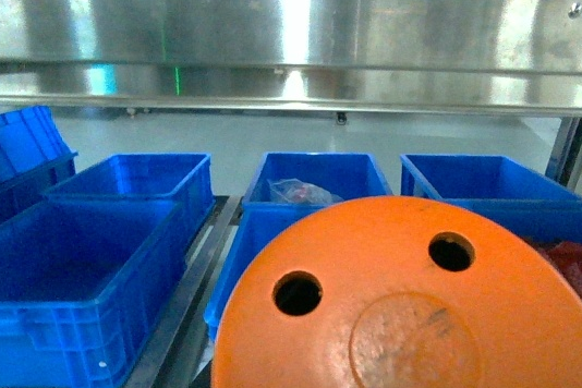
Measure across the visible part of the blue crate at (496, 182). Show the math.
Real size ≈ 39.5 cm
Endpoints: (401, 182), (555, 182)
Size in the image = 555 - 401 = 154 px
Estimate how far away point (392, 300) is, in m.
0.080
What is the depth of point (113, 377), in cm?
65.5
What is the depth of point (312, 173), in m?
1.397
